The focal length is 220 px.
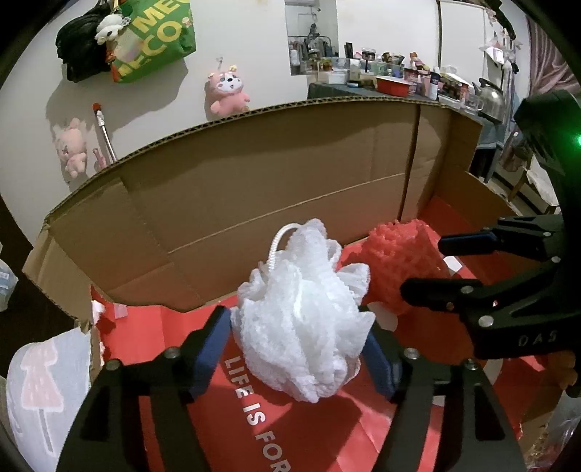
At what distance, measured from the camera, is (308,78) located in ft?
2.886

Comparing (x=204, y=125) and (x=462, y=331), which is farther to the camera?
(x=462, y=331)

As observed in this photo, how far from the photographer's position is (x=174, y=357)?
0.237ft

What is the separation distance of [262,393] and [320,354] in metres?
0.079

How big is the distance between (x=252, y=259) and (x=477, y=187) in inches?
9.22

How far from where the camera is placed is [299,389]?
9.2 centimetres

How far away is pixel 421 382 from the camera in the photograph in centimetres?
5.6

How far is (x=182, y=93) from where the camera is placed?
699mm

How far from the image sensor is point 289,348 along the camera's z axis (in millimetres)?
91

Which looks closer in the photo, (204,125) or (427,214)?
(204,125)

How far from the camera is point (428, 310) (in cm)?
16.2

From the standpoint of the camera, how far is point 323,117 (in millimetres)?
114

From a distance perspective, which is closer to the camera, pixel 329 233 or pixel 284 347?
pixel 284 347

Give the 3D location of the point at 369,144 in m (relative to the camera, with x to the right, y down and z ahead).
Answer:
(0.057, -0.078, 0.141)

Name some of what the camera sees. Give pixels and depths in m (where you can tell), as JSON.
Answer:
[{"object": "net", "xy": [395, 261]}, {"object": "white patterned cloth", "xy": [40, 392]}, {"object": "cardboard box", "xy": [236, 174], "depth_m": 0.119}, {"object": "white mesh bath pouf", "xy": [301, 320]}, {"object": "cluttered table", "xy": [399, 80], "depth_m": 0.689}]

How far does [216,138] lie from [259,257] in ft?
0.322

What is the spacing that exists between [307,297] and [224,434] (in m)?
0.120

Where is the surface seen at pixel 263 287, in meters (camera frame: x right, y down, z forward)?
(-0.015, 0.018, 0.115)
